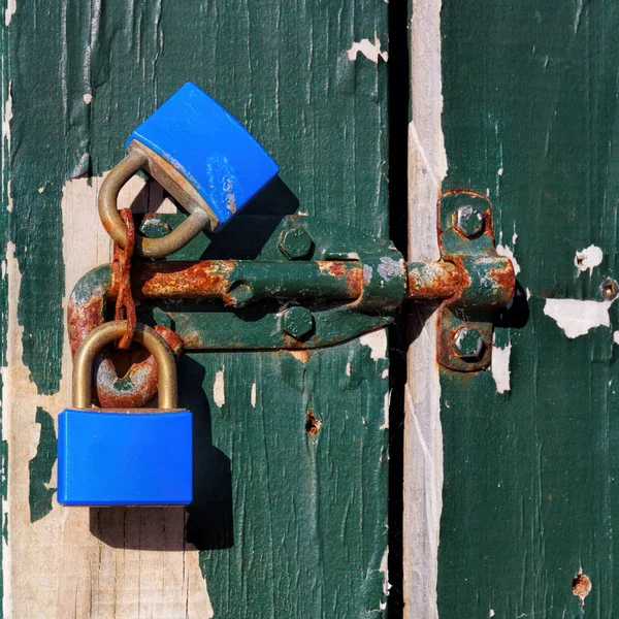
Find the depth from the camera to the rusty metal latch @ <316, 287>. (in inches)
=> 21.7 in
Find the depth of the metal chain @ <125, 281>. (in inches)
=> 20.7 in
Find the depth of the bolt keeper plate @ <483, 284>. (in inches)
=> 21.9 in
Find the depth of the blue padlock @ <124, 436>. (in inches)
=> 20.1 in
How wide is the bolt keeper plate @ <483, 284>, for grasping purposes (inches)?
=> 1.1 in
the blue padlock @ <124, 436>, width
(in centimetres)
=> 4.7 cm
